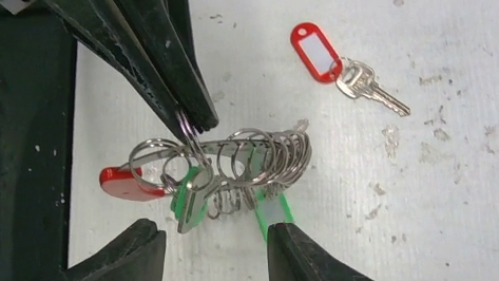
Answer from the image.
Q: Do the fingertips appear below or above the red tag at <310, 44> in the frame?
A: below
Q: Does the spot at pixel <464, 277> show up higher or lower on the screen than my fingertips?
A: lower
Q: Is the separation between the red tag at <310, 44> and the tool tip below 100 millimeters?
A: no
